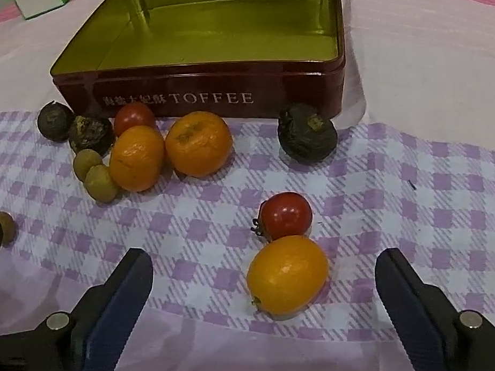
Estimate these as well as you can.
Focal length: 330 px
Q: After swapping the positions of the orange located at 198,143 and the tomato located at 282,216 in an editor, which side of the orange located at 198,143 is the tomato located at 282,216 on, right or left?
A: left
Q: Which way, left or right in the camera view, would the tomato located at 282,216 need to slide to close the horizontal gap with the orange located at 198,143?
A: left
